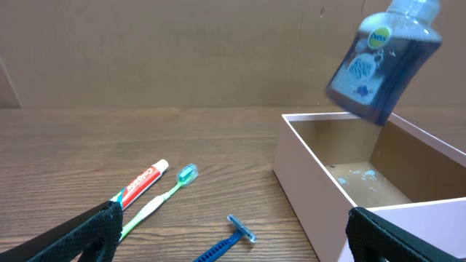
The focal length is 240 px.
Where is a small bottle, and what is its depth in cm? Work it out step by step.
Pixel: (397, 41)
Endpoints: (358, 30), (416, 72)
Span in pixels = √((416 − 358)² + (72 − 30)²) = 72 px
Actual span ≈ 7.0 cm
Distance from the camera = focal length × actual span / span in pixels = 240 × 7.0 / 72 = 23.3 cm
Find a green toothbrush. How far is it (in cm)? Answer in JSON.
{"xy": [186, 175], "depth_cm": 35.0}
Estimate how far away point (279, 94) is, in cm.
62.3
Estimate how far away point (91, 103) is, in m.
0.58
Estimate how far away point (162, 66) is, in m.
0.55
